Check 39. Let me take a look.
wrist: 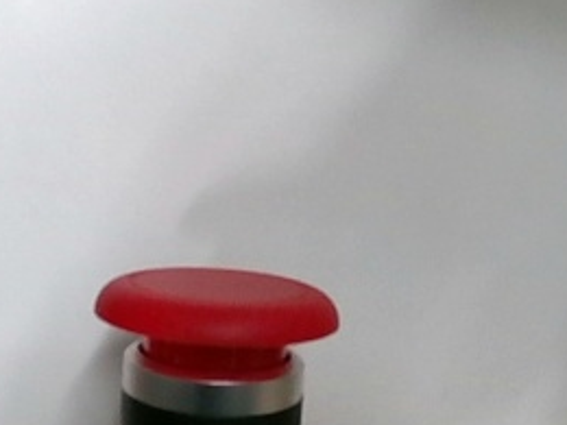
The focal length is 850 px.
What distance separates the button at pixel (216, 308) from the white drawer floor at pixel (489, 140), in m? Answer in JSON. {"result_m": 0.079}
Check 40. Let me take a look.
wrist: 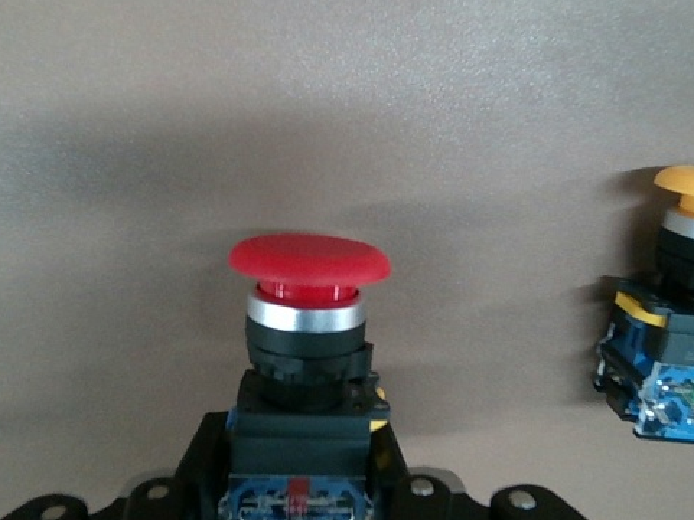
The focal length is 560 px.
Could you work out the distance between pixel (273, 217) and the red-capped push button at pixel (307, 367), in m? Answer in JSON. {"result_m": 0.056}
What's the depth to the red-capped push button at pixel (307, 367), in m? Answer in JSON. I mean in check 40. {"result_m": 0.129}
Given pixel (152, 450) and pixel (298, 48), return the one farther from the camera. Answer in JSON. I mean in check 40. {"result": "pixel (152, 450)"}
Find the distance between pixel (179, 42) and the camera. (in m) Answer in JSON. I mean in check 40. {"result_m": 0.155}
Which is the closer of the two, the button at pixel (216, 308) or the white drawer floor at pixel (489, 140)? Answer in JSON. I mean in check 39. {"result": "button"}
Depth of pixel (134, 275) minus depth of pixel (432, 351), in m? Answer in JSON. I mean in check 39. {"result_m": -0.035}
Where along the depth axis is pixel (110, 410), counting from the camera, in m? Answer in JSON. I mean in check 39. {"result_m": 0.165}
